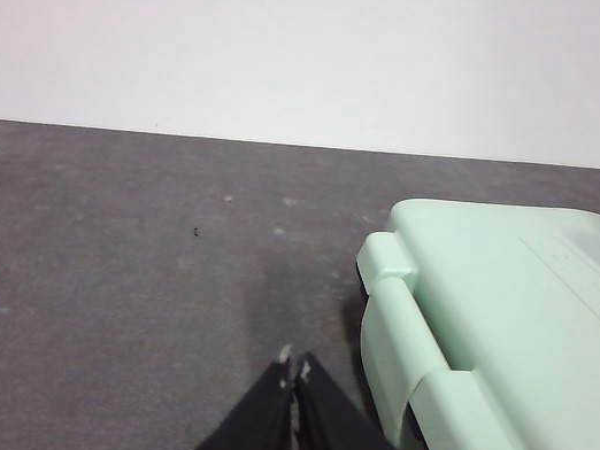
Prompt: please estimate depth for the point at (467, 398)
Response: Approx. 204 mm

Prompt: What's the range from the camera to the point at (74, 429)?
Response: Approx. 262 mm

Prompt: What depth would a depth sensor at the camera report for the point at (469, 351)?
Response: Approx. 226 mm

Prompt: What's the range from the camera to the point at (572, 336)?
Response: Approx. 231 mm

Prompt: Give the depth of the point at (547, 336) relative to the camera.
Response: Approx. 229 mm

Prompt: Please determine how far apart the point at (409, 433) and the point at (572, 336) are.
Response: Approx. 85 mm

Prompt: the depth at the point at (484, 363)?
Response: Approx. 216 mm

Prompt: The point at (74, 429) to the point at (547, 336), how far?
Response: Approx. 233 mm

